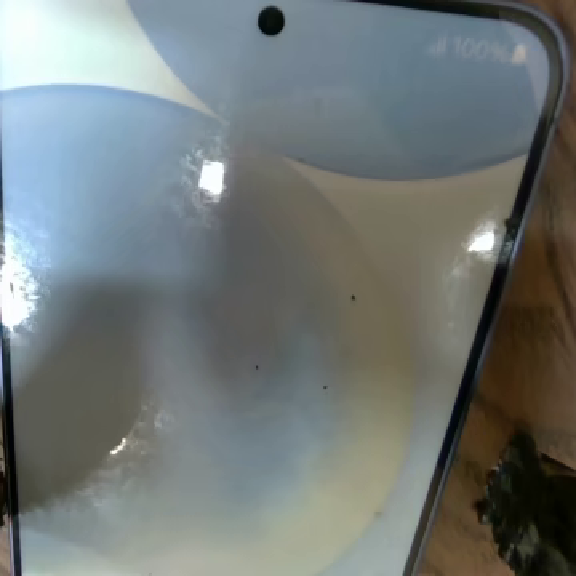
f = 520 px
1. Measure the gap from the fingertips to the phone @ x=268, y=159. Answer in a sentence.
The distance from the fingertips to the phone @ x=268, y=159 is 0.056 metres.
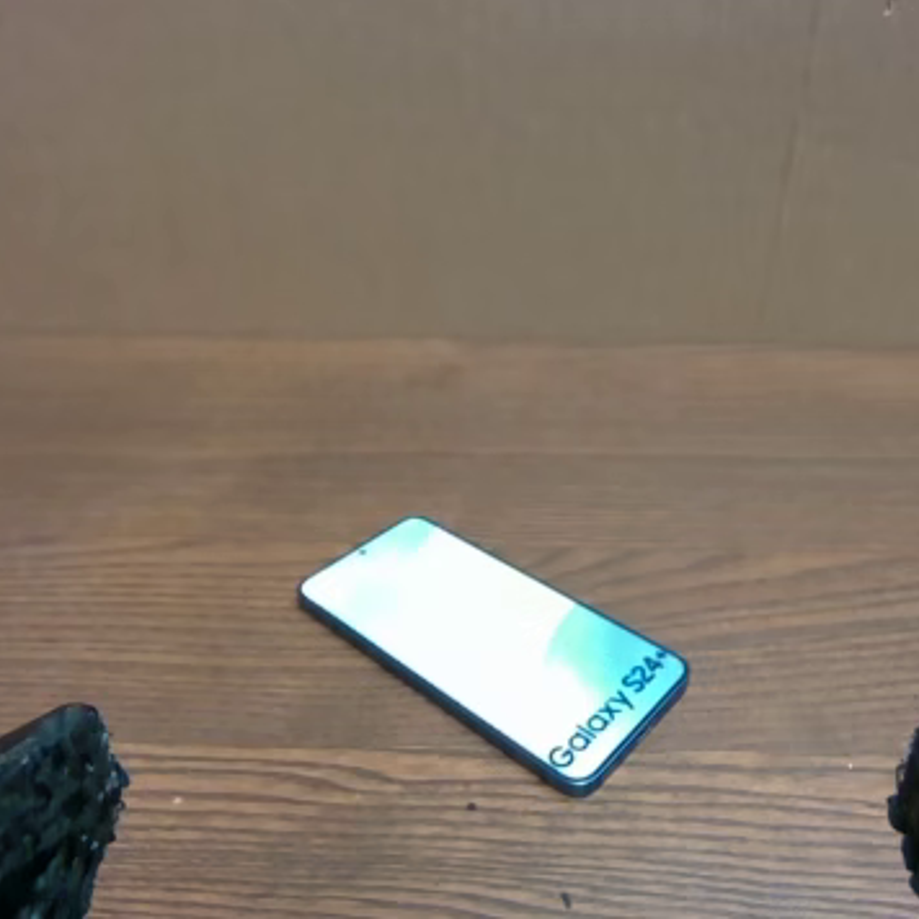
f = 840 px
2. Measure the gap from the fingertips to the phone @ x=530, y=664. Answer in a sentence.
The distance from the fingertips to the phone @ x=530, y=664 is 0.239 metres.
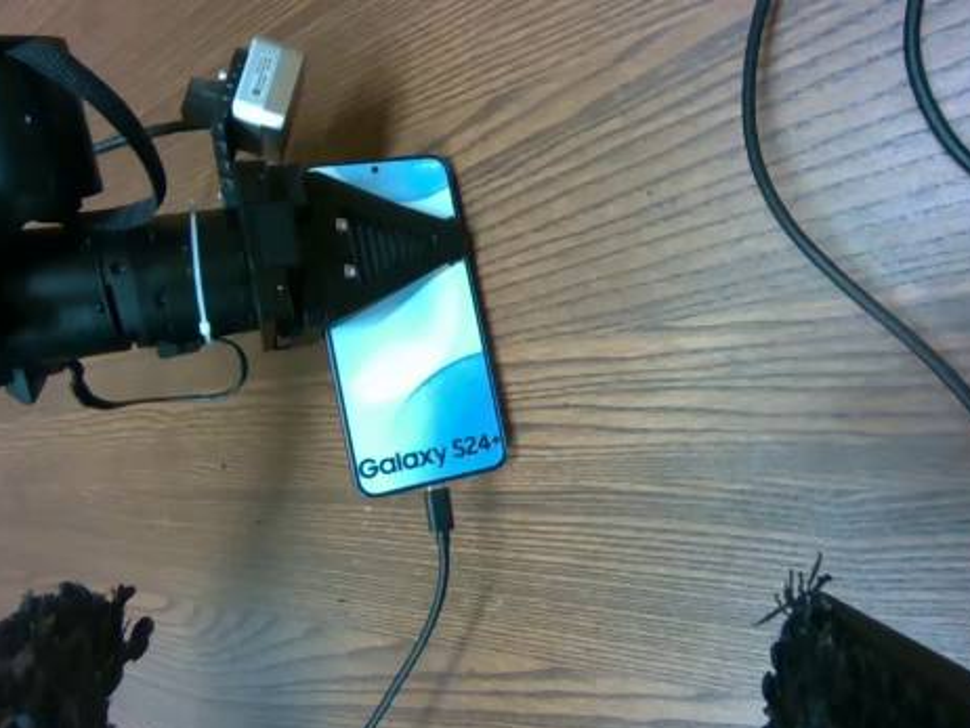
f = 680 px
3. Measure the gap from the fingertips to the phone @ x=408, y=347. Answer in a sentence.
The distance from the fingertips to the phone @ x=408, y=347 is 0.244 metres.
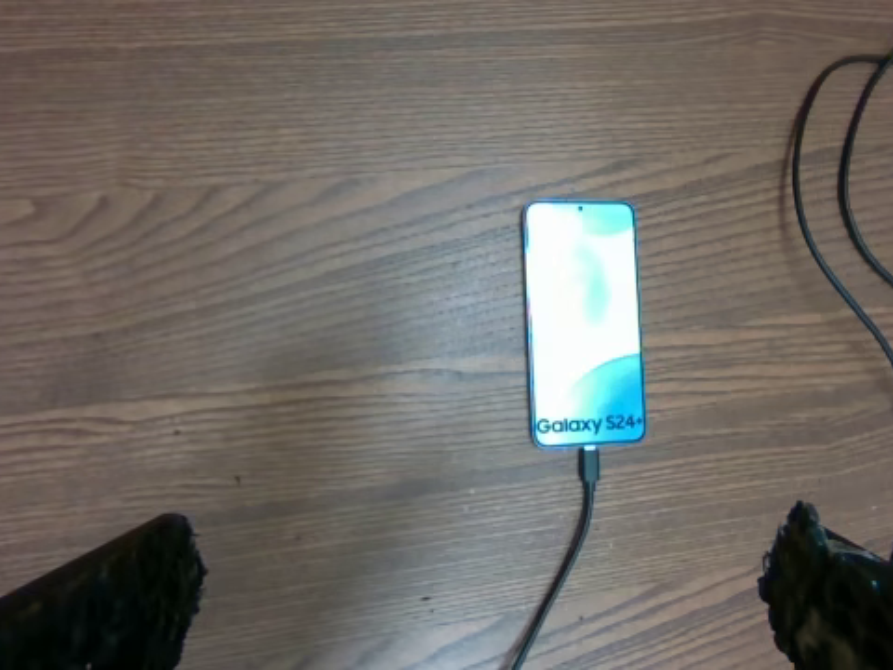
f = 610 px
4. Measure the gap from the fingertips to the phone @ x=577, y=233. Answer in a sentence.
The distance from the fingertips to the phone @ x=577, y=233 is 0.324 metres.
